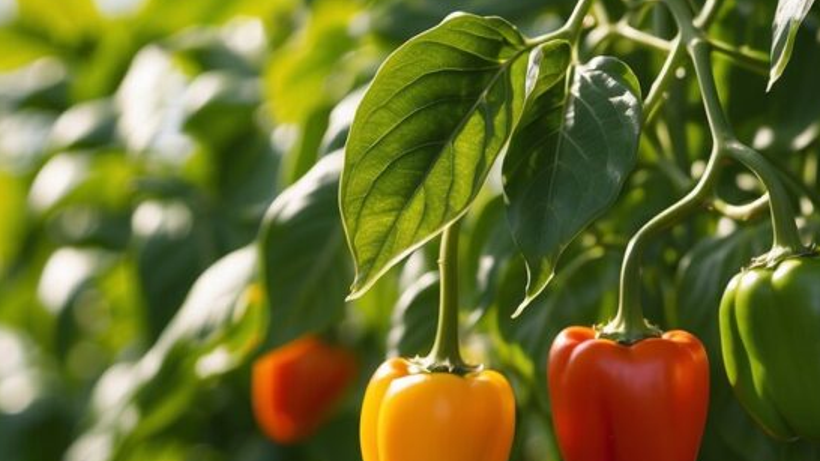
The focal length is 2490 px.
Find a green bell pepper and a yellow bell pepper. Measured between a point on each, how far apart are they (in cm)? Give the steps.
Green bell pepper: pixel (807, 343), depth: about 101.6 cm
Yellow bell pepper: pixel (434, 449), depth: about 109.0 cm
Difference across the image: about 16.0 cm
Depth difference = 109.0 - 101.6 = 7.4 cm
Distance = sqrt(difference across the image^2 + depth difference^2) = sqrt(16.0^2 + 7.4^2) = 17.6 cm
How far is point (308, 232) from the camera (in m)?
1.236
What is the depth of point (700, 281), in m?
1.131
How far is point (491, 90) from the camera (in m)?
1.060
